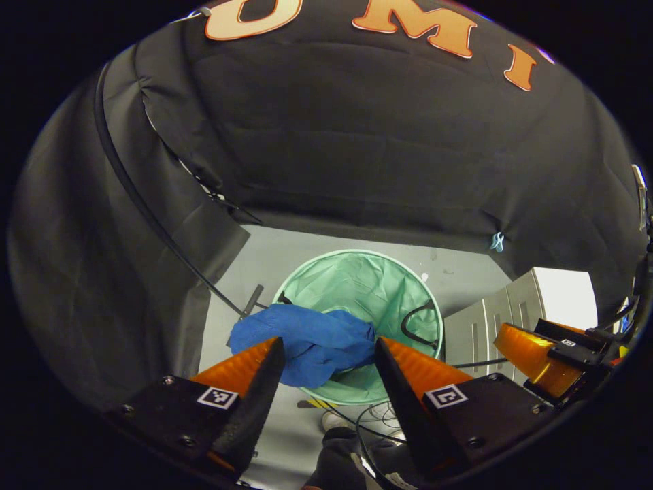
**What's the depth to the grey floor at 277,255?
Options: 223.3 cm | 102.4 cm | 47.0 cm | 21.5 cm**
102.4 cm

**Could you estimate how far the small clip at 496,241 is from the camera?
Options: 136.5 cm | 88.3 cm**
88.3 cm

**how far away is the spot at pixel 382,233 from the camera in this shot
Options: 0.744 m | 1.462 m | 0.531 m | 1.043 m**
1.043 m

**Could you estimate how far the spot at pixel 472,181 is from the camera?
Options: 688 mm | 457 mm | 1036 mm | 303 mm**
688 mm

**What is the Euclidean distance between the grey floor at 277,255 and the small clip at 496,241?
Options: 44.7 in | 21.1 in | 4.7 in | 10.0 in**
44.7 in

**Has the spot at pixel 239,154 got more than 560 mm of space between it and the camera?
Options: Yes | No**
Yes

